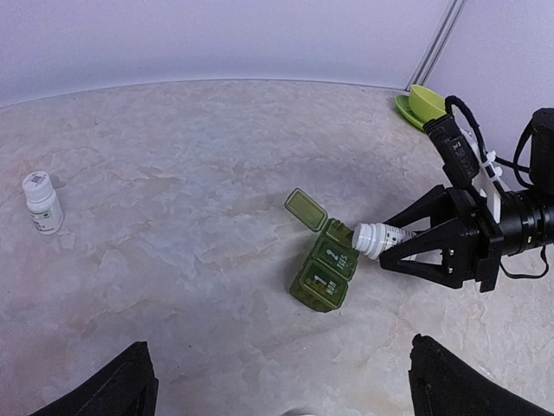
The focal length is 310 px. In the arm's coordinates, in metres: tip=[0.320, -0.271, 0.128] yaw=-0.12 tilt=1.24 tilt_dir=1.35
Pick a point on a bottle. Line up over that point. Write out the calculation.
Bottle: pixel (43, 203)
Spot straight below the gripper: (233, 403)
Gap right in the image ≈ -0.174 m
Gap up in the image ≈ 0.114 m
Image right, in the arm's axes = (cos(yaw), sin(yaw)) = (cos(-0.12), sin(-0.12)) = (0.993, -0.120)
Image up, in the arm's axes = (-sin(yaw), cos(yaw)) = (0.120, 0.993)
Move = gap right × image right + gap up × image up = -0.174 × (0.993, -0.120) + 0.114 × (0.120, 0.993) = (-0.159, 0.134) m
Goal = tip + move = (0.320, -0.271) + (-0.159, 0.134) = (0.161, -0.137) m
Length of the move = √((-0.159)² + 0.134²) = 0.208 m
Lined up to begin with (within 0.02 m)? 0.208 ≥ 0.02, so no
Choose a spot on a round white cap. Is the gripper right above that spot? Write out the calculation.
Round white cap: pixel (37, 184)
Spot straight below the gripper: (233, 403)
Gap right in the image ≈ -0.179 m
Gap up in the image ≈ 0.119 m
Image right, in the arm's axes = (cos(yaw), sin(yaw)) = (cos(-0.12), sin(-0.12)) = (0.993, -0.120)
Image up, in the arm's axes = (-sin(yaw), cos(yaw)) = (0.120, 0.993)
Move = gap right × image right + gap up × image up = -0.179 × (0.993, -0.120) + 0.119 × (0.120, 0.993) = (-0.163, 0.140) m
Goal = tip + move = (0.320, -0.271) + (-0.163, 0.140) = (0.157, -0.131) m
Length of the move = √((-0.163)² + 0.140²) = 0.215 m
Lined up (within 0.02 m)? 0.215 ≥ 0.02, so no
